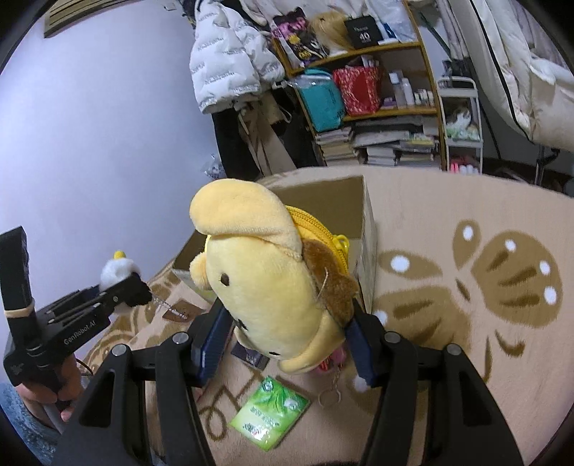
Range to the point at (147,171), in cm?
Roughly 103.7 cm.

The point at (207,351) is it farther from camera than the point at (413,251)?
No.

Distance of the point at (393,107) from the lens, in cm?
Roughly 85.8 cm.

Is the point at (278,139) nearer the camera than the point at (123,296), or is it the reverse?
The point at (123,296).

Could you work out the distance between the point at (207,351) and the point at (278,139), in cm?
Roughly 121.3 cm.

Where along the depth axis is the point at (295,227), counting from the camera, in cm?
Roughly 8.8 cm.

